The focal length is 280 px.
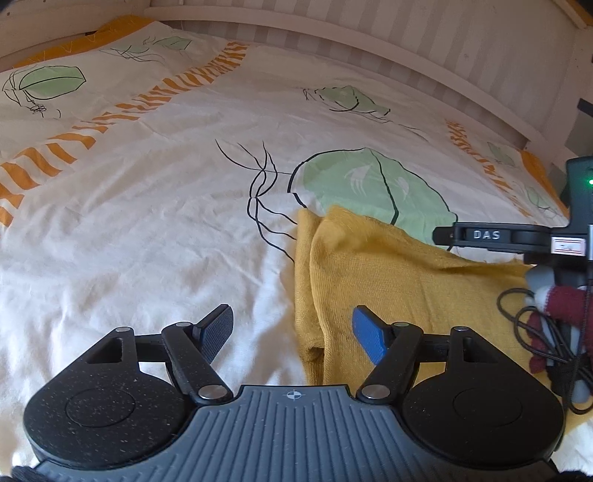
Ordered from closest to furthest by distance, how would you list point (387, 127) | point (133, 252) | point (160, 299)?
point (160, 299)
point (133, 252)
point (387, 127)

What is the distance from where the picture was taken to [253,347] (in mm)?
159

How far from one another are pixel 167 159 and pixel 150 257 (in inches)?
5.97

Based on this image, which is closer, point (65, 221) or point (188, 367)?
point (188, 367)

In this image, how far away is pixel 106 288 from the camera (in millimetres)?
154

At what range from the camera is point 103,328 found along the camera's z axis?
0.135m

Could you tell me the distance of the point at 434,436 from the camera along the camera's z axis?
0.136 ft

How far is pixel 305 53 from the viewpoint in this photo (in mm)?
822

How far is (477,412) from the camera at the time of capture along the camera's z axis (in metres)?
0.045

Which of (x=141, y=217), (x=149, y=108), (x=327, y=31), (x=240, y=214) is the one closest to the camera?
(x=141, y=217)

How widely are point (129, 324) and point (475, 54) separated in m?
1.323

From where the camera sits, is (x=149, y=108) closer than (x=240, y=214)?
No

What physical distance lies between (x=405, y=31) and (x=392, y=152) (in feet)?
2.441

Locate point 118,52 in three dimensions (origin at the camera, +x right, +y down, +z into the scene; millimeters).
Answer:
(-399, -444, 411)

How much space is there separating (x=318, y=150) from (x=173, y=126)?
0.221 metres

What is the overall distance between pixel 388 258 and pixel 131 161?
0.292 metres

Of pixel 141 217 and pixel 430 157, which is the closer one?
pixel 141 217

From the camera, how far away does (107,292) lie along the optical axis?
153 millimetres

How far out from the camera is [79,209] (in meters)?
0.199

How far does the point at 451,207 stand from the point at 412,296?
0.236 metres

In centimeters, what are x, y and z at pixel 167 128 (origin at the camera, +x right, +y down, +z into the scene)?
(-17.9, -16.9, 33.8)

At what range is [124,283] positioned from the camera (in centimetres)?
16.2

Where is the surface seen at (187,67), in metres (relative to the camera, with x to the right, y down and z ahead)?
(-0.284, -0.479, 0.583)
